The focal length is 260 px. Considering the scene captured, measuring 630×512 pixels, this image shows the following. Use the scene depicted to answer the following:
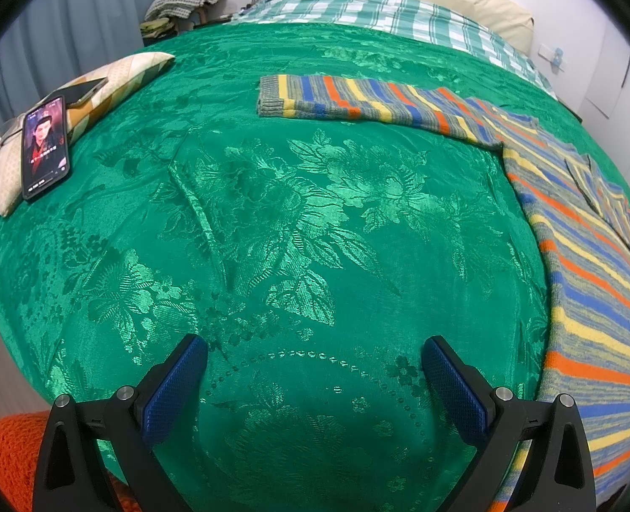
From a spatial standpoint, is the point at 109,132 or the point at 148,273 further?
the point at 109,132

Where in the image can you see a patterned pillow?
[104, 92]

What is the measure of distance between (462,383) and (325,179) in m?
0.115

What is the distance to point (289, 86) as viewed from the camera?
19.2cm

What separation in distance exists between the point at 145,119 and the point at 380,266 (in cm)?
24.6

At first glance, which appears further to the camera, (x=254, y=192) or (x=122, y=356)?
(x=254, y=192)

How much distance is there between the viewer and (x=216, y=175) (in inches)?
5.32

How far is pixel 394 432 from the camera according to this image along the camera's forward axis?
0.244 feet

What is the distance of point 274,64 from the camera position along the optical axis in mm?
253

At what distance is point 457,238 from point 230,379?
0.404 ft

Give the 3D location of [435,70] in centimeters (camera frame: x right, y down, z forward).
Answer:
(18.3, -28.0, 28.6)

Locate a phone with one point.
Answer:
(45, 145)

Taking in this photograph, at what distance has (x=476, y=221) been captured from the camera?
12.7cm

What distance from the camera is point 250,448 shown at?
0.229 feet

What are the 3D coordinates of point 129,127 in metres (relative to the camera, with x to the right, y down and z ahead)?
(-0.176, -0.123, 0.177)

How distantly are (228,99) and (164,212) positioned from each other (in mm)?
139

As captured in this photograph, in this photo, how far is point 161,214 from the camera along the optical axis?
0.119 metres

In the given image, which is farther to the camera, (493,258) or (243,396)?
(493,258)

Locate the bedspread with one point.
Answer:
[273,219]

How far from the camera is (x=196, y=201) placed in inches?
4.89
